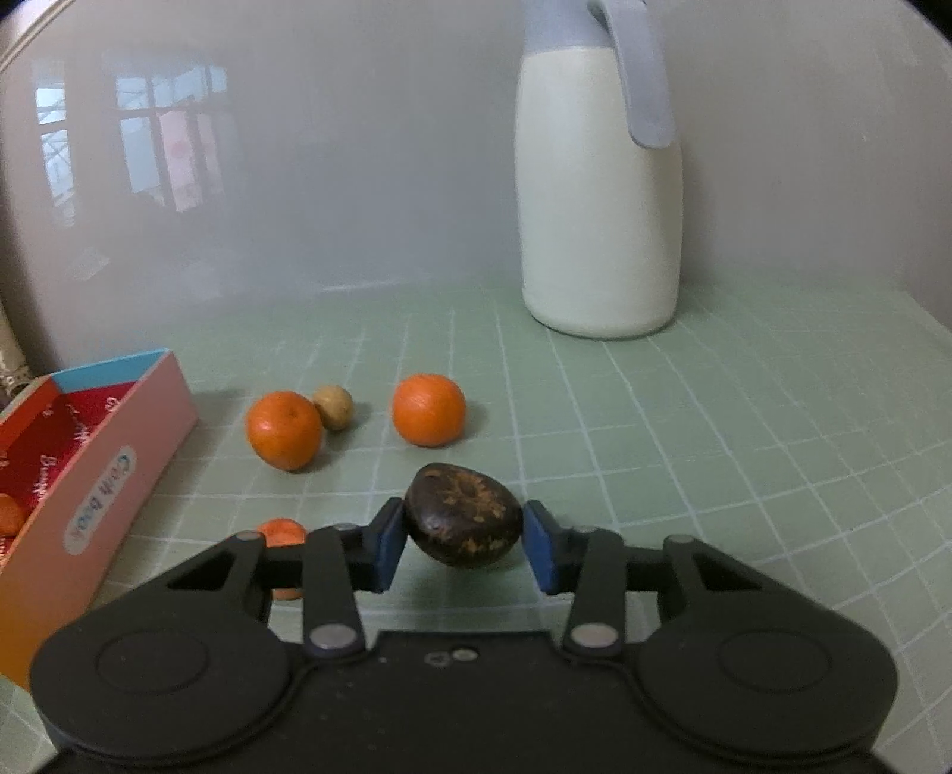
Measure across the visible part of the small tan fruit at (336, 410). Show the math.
Real span ≈ 2.7 cm
Edges: (324, 386), (346, 428)
Span in the image = √((346 − 324)² + (428 − 386)²) = 47 px
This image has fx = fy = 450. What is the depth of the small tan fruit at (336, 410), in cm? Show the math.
Distance from the camera = focal length × real span ÷ span in the image = 450 × 2.7 ÷ 47 = 25.9 cm
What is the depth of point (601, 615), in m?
0.062
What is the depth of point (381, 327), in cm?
36.3
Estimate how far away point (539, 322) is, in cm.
33.7
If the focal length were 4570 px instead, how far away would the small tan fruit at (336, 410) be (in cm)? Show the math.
Distance from the camera = focal length × real span ÷ span in the image = 4570 × 2.7 ÷ 47 = 262.5 cm
